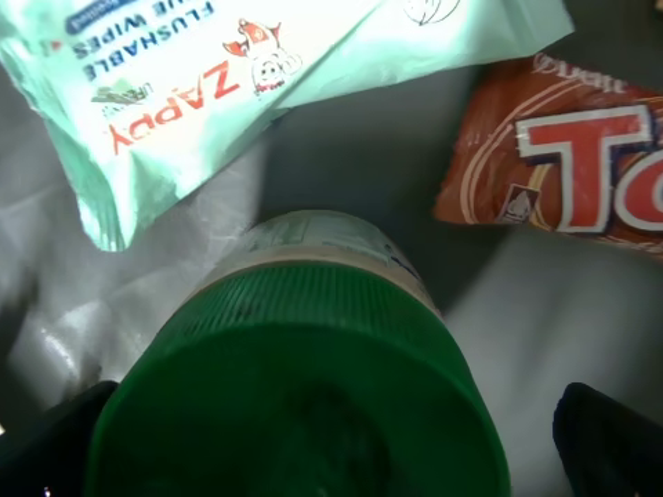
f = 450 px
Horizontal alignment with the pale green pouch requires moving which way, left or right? Left, judging by the image.
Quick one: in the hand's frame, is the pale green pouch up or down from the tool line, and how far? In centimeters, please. A correction of 6 cm up.
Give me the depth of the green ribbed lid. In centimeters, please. That's 6 cm.
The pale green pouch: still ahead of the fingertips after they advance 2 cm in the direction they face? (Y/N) Y
